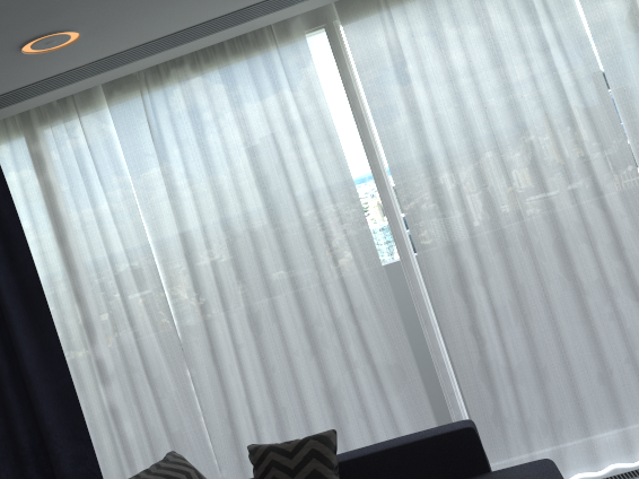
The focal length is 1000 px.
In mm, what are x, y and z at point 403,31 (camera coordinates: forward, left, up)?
(4984, -419, 1042)

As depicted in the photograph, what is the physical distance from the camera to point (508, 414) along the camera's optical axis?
4990 millimetres

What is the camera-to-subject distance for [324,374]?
505cm

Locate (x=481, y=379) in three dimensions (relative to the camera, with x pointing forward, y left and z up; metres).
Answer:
(4.98, -0.78, -0.67)

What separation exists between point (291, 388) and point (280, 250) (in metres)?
0.70

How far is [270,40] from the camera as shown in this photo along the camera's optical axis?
5.08 metres

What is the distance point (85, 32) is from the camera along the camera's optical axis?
400 cm

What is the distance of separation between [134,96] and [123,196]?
1.73 ft

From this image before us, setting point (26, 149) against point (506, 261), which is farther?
point (26, 149)

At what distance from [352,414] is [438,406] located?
1.43ft

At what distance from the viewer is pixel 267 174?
508cm

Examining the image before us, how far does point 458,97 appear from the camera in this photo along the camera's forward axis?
491 cm

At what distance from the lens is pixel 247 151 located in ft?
16.6

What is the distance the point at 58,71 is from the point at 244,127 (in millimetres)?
1013

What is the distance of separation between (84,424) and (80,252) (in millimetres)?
890

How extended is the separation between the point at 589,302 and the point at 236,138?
1912 millimetres

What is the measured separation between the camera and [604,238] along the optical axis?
4.93 meters

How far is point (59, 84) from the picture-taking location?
4.72 meters

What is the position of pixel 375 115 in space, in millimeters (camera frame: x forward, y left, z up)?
(4989, -277, 618)
